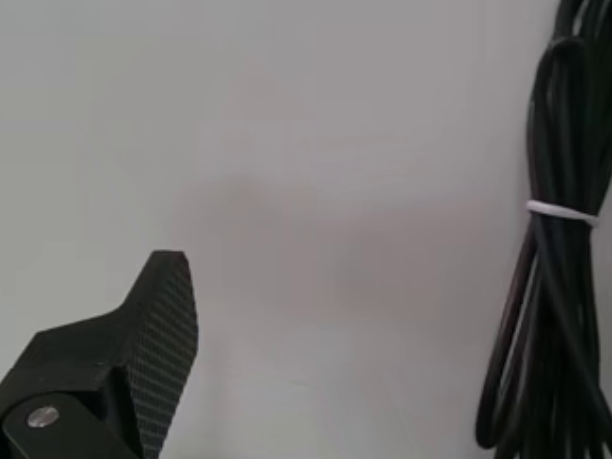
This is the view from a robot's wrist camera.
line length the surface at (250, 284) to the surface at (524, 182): 6.5 centimeters.
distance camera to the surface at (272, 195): 18.7 centimeters.
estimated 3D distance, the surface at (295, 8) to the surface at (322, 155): 3.5 centimeters.
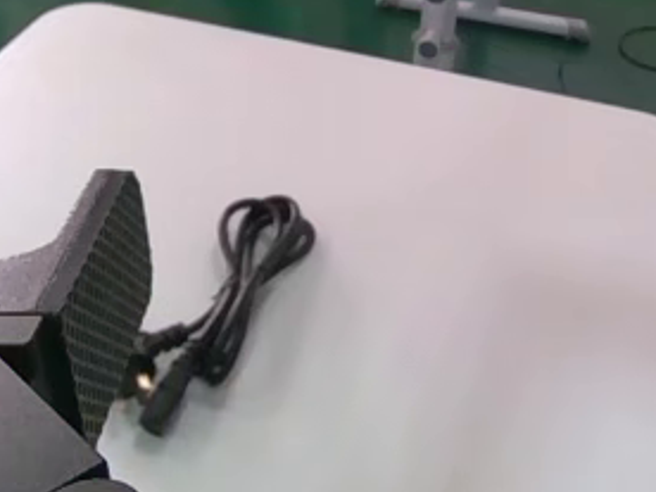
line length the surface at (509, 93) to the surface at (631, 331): 29.5 centimeters.
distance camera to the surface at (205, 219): 74.2 centimeters.
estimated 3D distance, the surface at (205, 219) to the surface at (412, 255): 14.8 centimeters.
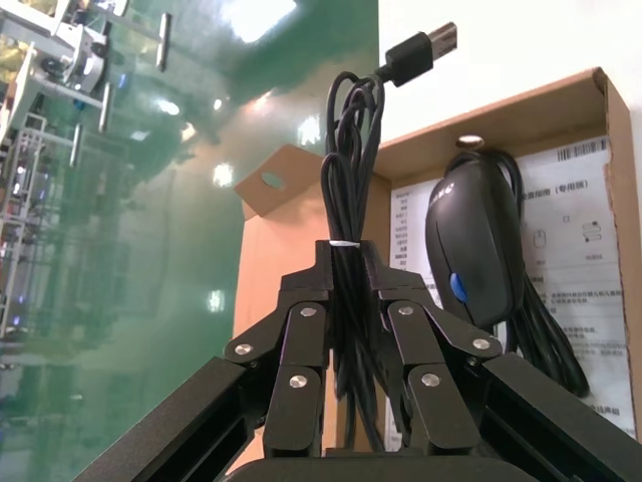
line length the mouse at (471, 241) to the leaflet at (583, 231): 7.0 centimeters.
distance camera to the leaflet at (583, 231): 25.9 centimeters.
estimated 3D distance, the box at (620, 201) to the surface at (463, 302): 9.4 centimeters.
